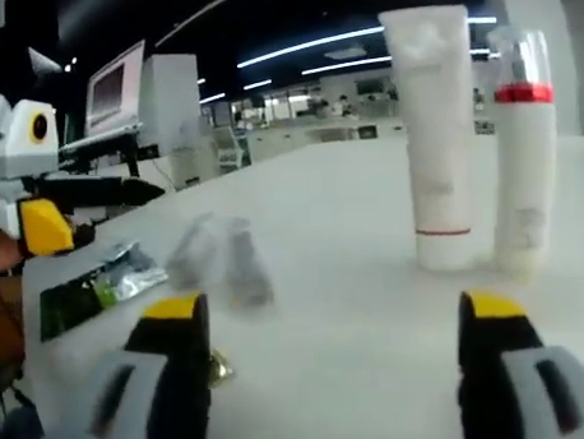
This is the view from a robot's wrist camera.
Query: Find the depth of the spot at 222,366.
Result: Seen from the camera, the spot at 222,366 lies at a depth of 129 mm.
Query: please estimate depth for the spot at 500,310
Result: The camera sees the spot at 500,310 at a depth of 69 mm.
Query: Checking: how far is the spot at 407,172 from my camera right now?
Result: The camera's distance to the spot at 407,172 comes out to 439 mm.
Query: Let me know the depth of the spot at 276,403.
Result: The photo places the spot at 276,403 at a depth of 107 mm.
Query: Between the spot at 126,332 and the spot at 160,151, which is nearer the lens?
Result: In this photo, of the spot at 160,151 and the spot at 126,332, the one closer to the camera is the spot at 126,332.
